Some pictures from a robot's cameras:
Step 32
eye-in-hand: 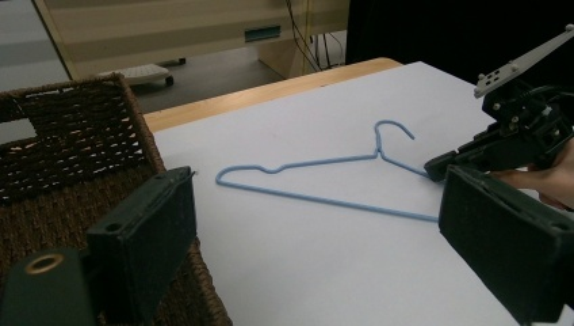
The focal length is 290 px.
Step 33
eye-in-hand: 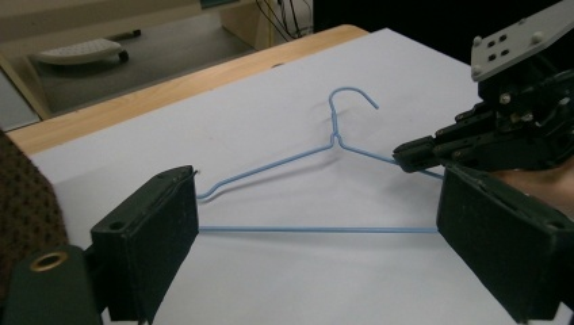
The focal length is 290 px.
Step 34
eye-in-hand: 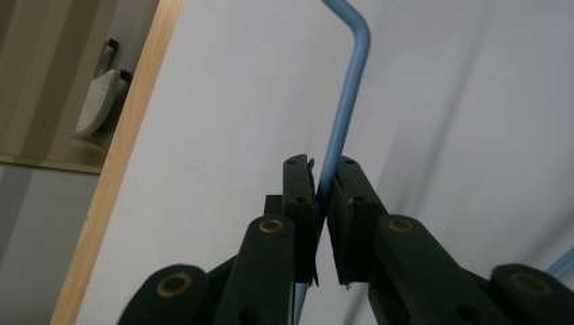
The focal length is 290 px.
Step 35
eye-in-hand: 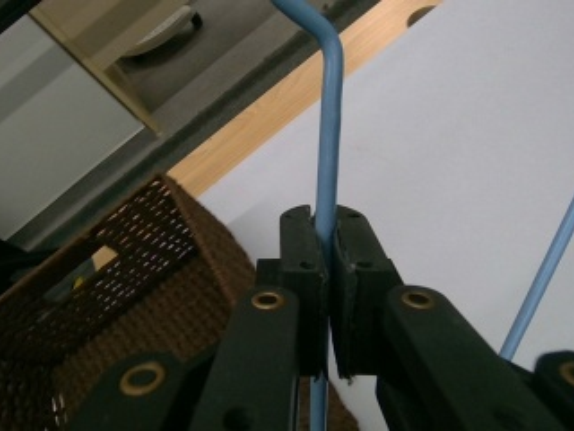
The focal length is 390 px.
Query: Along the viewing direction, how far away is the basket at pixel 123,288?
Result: That's 41.8 cm.
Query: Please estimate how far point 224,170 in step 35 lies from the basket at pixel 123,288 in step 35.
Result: 19.2 cm or so.
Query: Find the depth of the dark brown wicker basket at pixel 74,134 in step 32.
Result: I'd say 32.0 cm.
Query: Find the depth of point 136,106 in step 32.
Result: 25.9 cm from the camera.
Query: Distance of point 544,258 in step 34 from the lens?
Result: Roughly 10.5 cm.
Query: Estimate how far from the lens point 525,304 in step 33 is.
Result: 6.6 cm or so.
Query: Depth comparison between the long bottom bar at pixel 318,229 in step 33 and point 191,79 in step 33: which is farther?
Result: It's point 191,79 in step 33.
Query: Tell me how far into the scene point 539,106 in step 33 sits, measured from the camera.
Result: Roughly 19.0 cm.
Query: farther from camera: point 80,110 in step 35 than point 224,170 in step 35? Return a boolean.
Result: True
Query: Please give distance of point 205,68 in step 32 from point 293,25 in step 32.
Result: The distance is about 73.4 cm.
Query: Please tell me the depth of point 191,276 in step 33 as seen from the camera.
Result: Its depth is about 24.5 cm.
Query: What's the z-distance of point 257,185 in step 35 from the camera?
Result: 45.3 cm from the camera.
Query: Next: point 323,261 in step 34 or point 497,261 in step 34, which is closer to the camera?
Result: That would be point 497,261 in step 34.
